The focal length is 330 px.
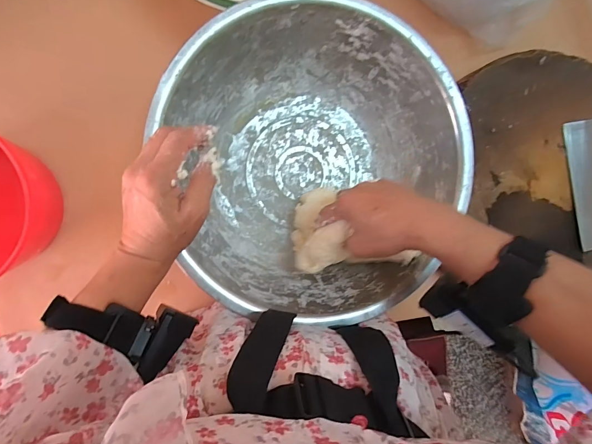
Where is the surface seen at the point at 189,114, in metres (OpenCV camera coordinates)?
(-0.118, -0.120, 0.366)

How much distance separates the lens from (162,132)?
0.886 feet

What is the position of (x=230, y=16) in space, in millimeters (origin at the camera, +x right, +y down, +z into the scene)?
(-63, -198, 320)

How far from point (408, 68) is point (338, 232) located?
208 mm

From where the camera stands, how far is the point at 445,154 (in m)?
0.396

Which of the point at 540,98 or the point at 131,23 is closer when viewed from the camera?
the point at 540,98

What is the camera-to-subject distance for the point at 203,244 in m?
0.372

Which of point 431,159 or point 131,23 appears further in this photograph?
point 131,23

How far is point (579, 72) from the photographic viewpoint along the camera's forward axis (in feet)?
1.524

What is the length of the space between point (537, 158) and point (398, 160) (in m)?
0.197

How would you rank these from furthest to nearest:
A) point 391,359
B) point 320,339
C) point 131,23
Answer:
point 131,23 > point 320,339 > point 391,359

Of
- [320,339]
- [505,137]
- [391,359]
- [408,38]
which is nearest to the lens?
[391,359]

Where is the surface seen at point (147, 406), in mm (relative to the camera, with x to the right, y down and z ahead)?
(-66, 82, 146)

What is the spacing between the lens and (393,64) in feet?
1.278

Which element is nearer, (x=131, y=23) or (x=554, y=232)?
(x=554, y=232)

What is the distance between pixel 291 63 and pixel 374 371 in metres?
0.357

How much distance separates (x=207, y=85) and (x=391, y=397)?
350mm

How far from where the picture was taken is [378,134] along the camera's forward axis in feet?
1.498

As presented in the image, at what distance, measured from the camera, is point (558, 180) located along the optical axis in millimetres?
474

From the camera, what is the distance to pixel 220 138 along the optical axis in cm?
42.4

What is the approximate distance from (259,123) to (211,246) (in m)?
0.172

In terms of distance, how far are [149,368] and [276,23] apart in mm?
359

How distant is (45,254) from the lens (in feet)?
1.312
